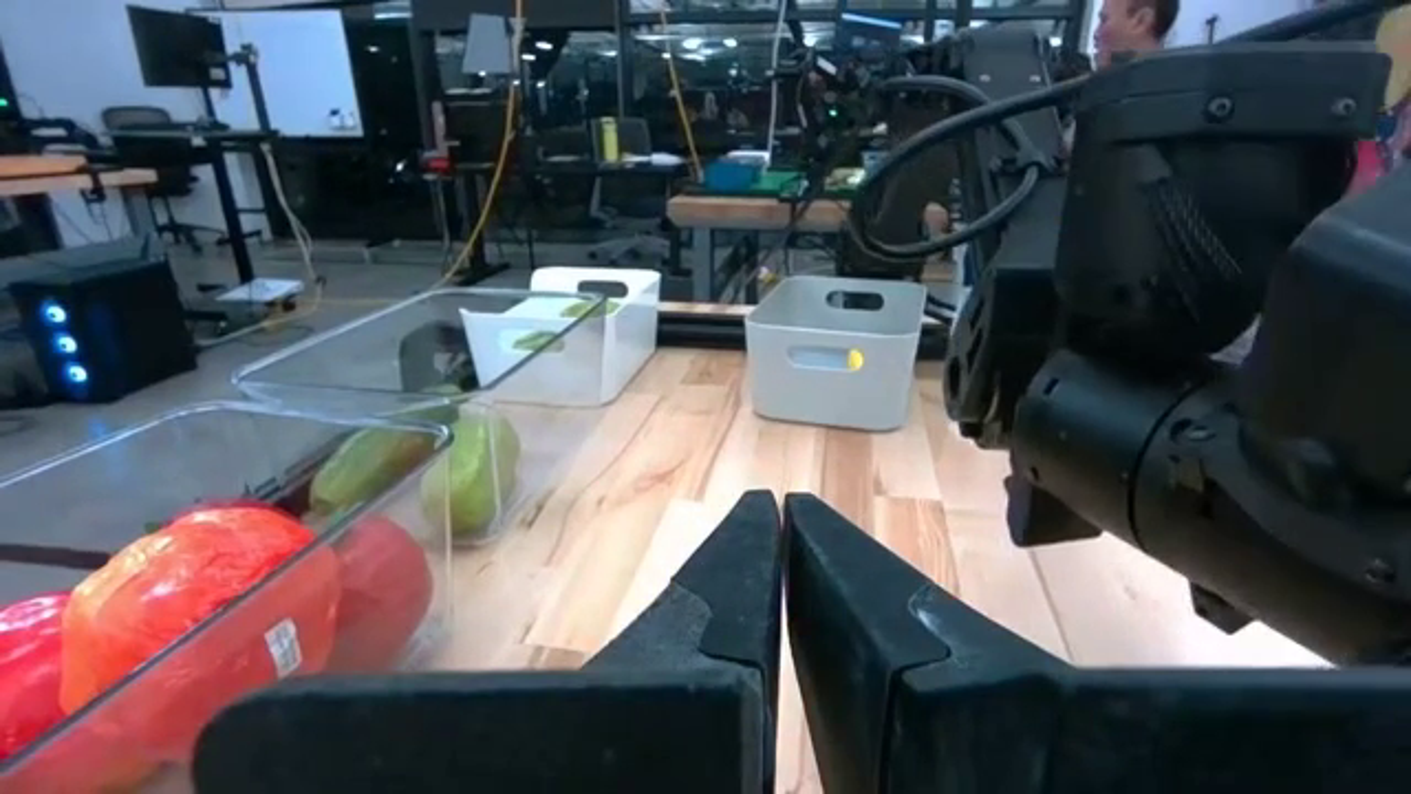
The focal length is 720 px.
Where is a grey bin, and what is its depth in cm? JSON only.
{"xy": [830, 307], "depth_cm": 71.2}
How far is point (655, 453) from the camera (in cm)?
53.8
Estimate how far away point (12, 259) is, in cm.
322.3
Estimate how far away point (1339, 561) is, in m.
0.14
